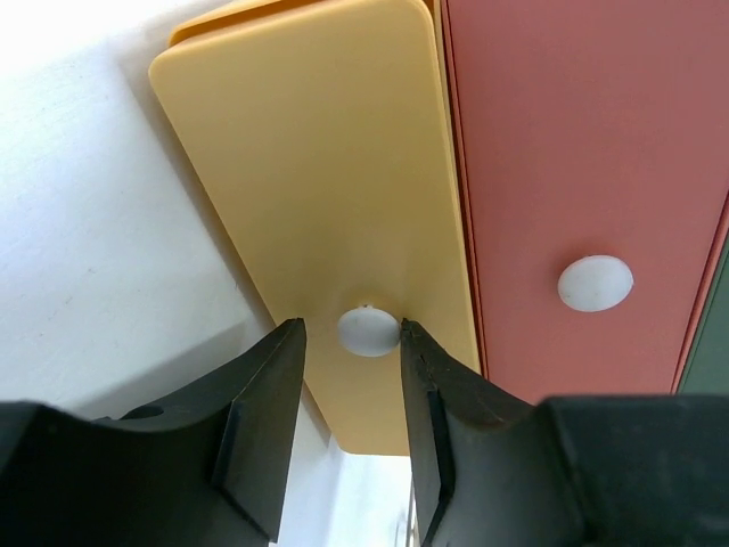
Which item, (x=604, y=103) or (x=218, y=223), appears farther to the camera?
(x=218, y=223)

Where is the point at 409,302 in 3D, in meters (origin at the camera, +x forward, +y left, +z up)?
(0.141, -0.013, -0.009)

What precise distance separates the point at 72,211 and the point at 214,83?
4.2 cm

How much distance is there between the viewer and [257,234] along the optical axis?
0.131 metres

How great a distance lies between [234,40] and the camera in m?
0.097

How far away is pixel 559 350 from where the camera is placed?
6.44 inches

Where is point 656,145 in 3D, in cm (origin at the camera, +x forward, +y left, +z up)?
(11.0, -7.1, 3.2)

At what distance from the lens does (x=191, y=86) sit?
10.5 centimetres

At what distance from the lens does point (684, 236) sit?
0.125 metres

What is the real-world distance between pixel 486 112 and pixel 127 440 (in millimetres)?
103

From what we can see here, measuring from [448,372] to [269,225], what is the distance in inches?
2.59

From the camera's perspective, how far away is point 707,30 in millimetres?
93

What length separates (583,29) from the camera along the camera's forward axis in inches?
3.77

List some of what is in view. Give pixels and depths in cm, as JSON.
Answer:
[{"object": "yellow tray", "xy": [309, 171], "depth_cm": 11.5}, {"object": "white knob", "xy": [367, 331], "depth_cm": 14.3}, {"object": "red-orange tray", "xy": [570, 137], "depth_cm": 11.2}]

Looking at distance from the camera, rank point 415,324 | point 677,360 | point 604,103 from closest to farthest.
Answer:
point 604,103 < point 415,324 < point 677,360

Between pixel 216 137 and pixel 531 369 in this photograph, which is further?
pixel 531 369

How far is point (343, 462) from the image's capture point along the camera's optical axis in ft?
0.755

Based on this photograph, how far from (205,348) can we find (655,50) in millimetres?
133
